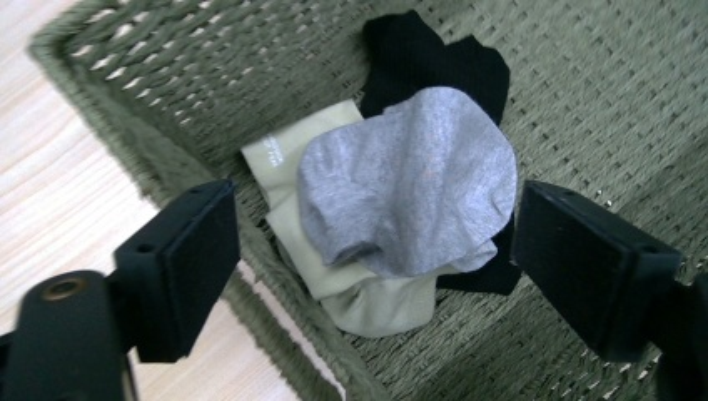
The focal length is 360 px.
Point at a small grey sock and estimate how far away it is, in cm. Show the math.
Location: (406, 187)
Endpoints: (299, 194), (515, 172)
Span in the image = sqrt((515 - 299)^2 + (194 - 172)^2) = 217 px
Actual span: about 11.1 cm
Depth = focal length * actual span / span in the image = 360 * 11.1 / 217 = 18.4 cm
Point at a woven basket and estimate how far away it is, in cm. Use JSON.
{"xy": [186, 74], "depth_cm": 18.5}
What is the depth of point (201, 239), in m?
0.081
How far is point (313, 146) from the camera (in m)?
0.190
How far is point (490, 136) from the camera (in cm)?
17.7
